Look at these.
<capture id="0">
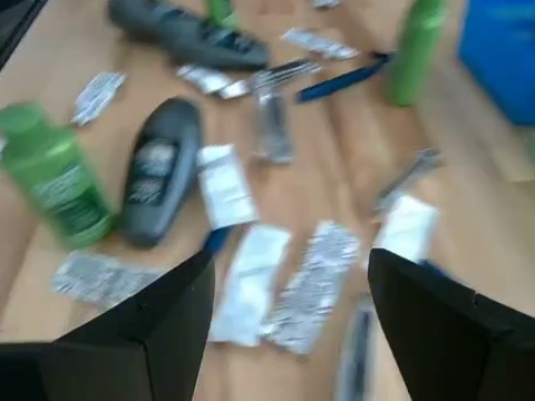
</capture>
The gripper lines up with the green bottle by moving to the left.
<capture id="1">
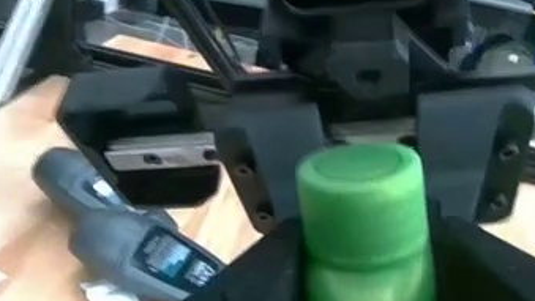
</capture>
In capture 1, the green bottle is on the right.
